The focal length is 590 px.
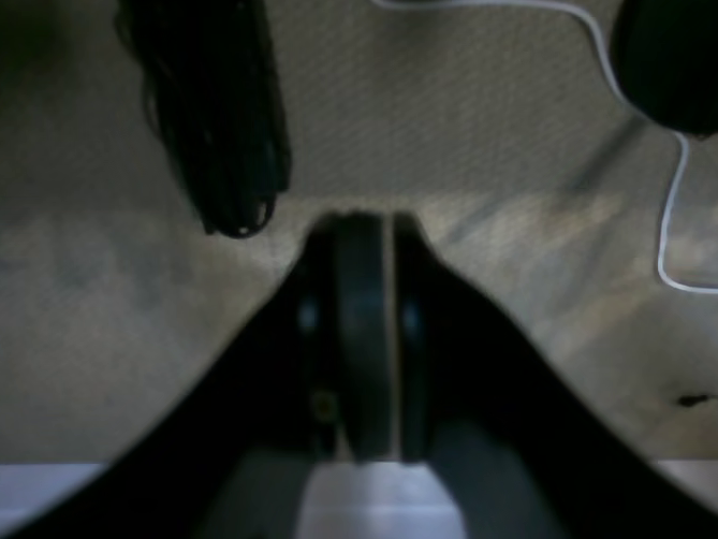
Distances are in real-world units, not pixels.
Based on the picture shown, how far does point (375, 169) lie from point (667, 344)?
1.771 ft

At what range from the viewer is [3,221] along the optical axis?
0.71 meters

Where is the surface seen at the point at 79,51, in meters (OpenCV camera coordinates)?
(-0.267, -0.209, 0.588)

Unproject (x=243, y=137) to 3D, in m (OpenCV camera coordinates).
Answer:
(-0.111, -0.126, 0.581)

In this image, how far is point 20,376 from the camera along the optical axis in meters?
0.90

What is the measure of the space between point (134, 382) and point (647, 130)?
0.79 metres

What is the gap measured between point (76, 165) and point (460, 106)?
423 mm

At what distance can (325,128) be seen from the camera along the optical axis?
2.074 feet

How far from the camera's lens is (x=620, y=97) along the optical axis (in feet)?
2.00

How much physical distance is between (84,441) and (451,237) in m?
0.74

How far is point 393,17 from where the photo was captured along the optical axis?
560 millimetres

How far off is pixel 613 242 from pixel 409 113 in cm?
32.0

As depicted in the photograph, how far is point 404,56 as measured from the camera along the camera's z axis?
584 mm

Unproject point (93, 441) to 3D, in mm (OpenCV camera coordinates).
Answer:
(-458, 300, 1023)

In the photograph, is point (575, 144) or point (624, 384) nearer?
point (575, 144)

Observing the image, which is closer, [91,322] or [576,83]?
[576,83]

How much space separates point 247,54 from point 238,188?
0.460 ft

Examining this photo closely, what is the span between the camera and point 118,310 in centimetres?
81.1

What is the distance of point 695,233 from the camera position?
0.73 meters

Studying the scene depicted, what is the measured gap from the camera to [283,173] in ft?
2.04

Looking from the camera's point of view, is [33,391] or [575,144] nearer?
[575,144]
